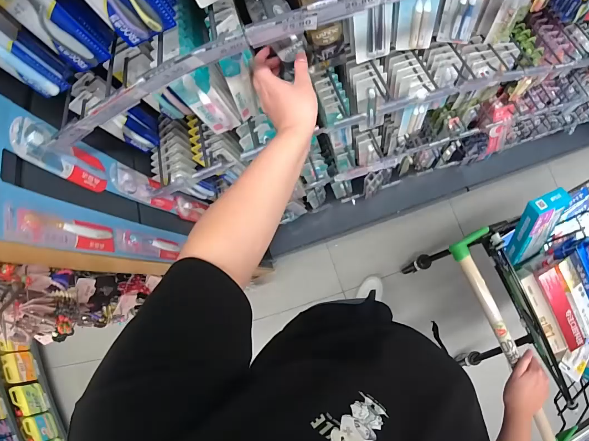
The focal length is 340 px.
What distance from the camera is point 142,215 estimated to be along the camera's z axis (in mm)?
647

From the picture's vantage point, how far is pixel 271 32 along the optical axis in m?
0.327

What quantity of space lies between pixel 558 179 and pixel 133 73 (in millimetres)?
1901

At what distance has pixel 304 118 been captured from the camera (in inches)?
17.91

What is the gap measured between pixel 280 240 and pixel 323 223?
203 mm

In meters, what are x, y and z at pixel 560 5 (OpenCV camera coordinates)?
(0.580, -0.498, 0.471)

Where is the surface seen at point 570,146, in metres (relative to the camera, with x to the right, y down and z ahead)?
(1.419, -0.383, 1.307)

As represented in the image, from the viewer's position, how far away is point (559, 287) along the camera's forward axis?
0.535 meters

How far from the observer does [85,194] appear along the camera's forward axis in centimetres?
48.6

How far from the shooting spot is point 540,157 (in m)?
1.308

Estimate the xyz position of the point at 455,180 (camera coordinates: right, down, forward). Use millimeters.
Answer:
(707, -178, 1370)

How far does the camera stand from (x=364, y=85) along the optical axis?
65.4 centimetres

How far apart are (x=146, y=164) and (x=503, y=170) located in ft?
4.737

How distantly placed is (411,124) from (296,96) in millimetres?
440

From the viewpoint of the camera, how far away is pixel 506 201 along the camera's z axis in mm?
1417

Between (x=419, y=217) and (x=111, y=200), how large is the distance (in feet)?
4.218

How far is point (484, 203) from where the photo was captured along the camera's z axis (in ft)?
4.674
